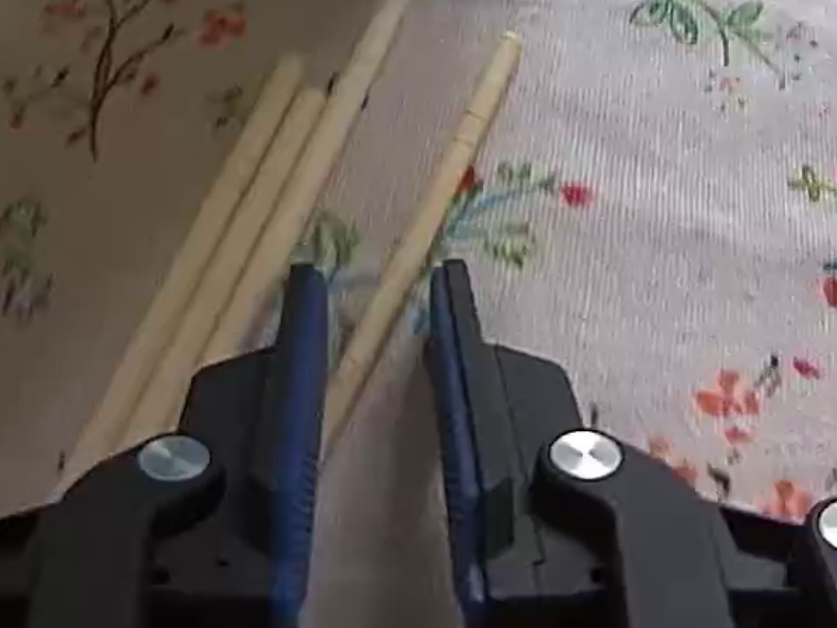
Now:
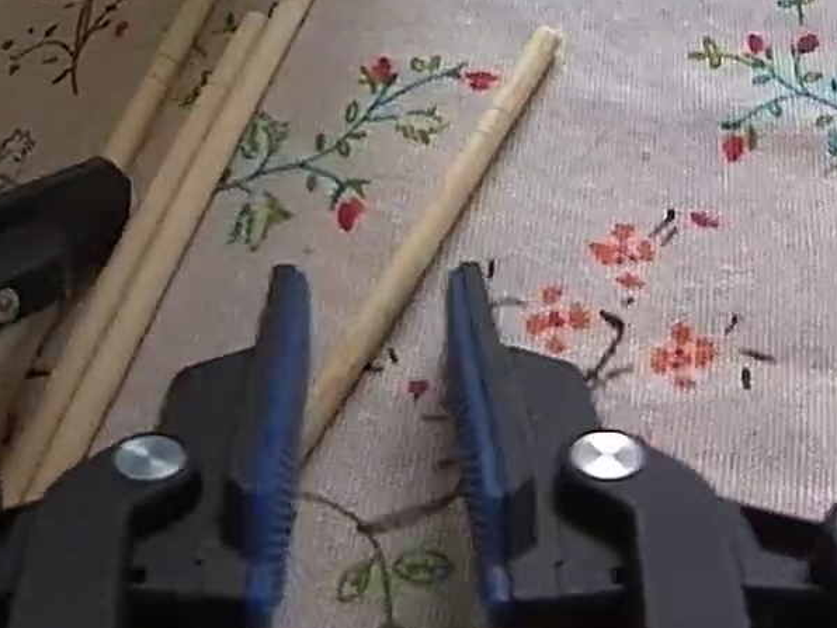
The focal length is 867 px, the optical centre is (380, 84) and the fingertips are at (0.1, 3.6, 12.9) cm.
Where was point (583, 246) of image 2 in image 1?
[689, 395]
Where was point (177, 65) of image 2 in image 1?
[223, 143]
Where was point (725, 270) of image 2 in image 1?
[826, 424]
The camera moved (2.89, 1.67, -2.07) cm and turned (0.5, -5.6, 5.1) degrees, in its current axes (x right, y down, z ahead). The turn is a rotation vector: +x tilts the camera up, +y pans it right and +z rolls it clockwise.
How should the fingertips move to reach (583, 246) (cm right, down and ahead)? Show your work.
Same point in image 1: (689, 395)
Lens distortion: too large to triangulate
Depth by eye ≈ 13.1 cm
Right of the camera = (x - centre x) * depth / focal length = (583 - 380) * 13.1 / 867 = 3.1 cm
Down from the camera = (y - centre y) * depth / focal length = (246 - 84) * 13.1 / 867 = 2.4 cm
From the fingertips = (right, down, depth) - fingertips = (3.1, 2.4, 13.1) - (0.1, 3.6, 12.9) = (3.0, -1.2, 0.2) cm
Would the fingertips close on that exact spot? maybe
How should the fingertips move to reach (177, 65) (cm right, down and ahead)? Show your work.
Same point in image 1: (223, 143)
Lens distortion: small
Without the rotation = (223, 143) rotated by (-0.5, 5.6, -5.1) degrees = (315, 160)
Disparity in x = 315 - 177 = 138 px
Pixels from centre = 315 - 380 = -65 px
Depth = (focal length * move right - pixels from centre * move ahead) / disparity = (867 * 2.89 - (-65) * (-2.07)) / 138 = (2505.63 - 134.55) / 138 = 2371.08 / 138 = 17.2 cm
Right of the camera = (x - centre x) * depth / focal length = (177 - 380) * 17.2 / 867 = -4.0 cm
Down from the camera = (y - centre y) * depth / focal length = (65 - 84) * 17.2 / 867 = -0.4 cm
From the fingertips = (right, down, depth) - fingertips = (-4.0, -0.4, 17.2) - (0.1, 3.6, 12.9) = (-4.1, -4.0, 4.3) cm
Would the fingertips close on that exact spot? no
